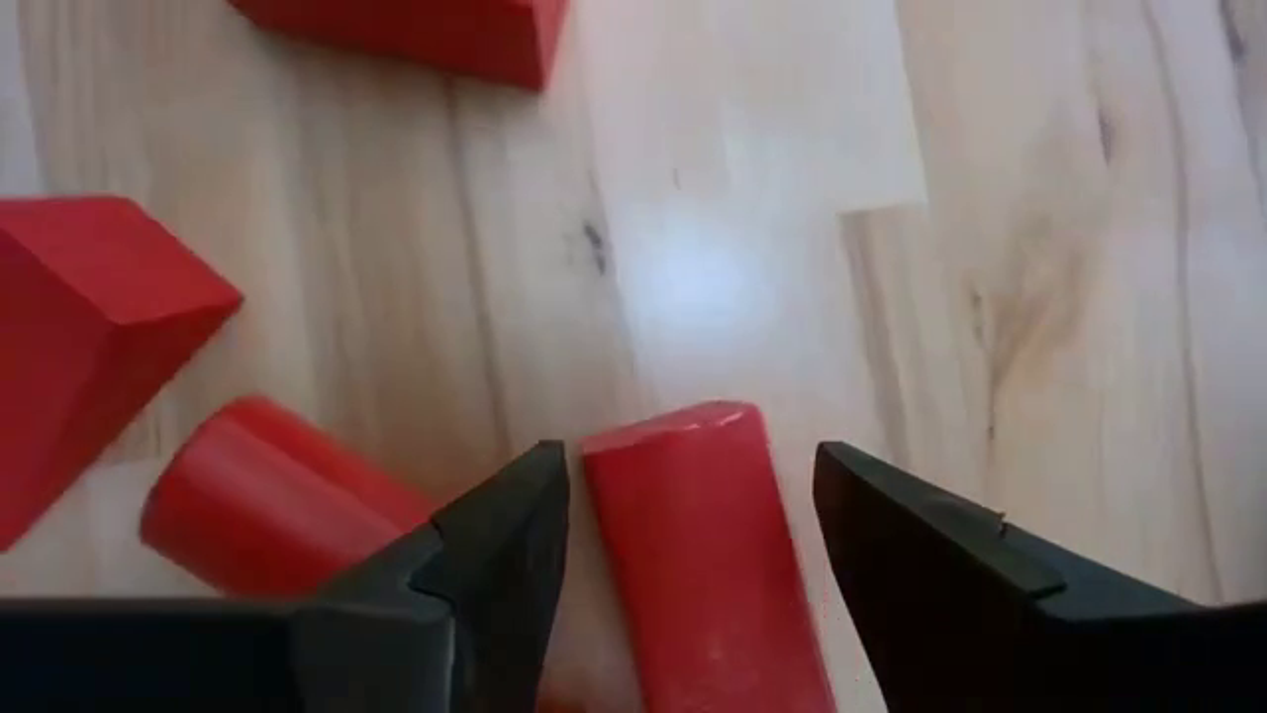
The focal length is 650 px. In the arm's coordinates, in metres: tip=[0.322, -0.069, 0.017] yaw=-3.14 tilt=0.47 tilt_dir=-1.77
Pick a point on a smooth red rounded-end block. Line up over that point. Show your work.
Smooth red rounded-end block: at (683, 535)
Where the gripper would land: (710, 474)
Error right in the image ≈ -0.006 m
Error up in the image ≈ -0.008 m
Image right, in the arm's axes = (cos(yaw), sin(yaw)) = (cos(-3.14), sin(-3.14)) = (-1.000, -0.002)
Image up, in the arm's axes = (-sin(yaw), cos(yaw)) = (0.002, -1.000)
Move = error right * image right + error up * image up = -0.006 * (-1.000, -0.002) + (-0.008) * (0.002, -1.000) = (0.006, 0.008) m
Target = tip + move = (0.322, -0.069) + (0.006, 0.008) = (0.328, -0.061) m
Distance to move = sqrt(0.006^2 + 0.008^2) = 0.010 m
Lined up before the move (within 0.02 m)? 0.010 < 0.02, so yes
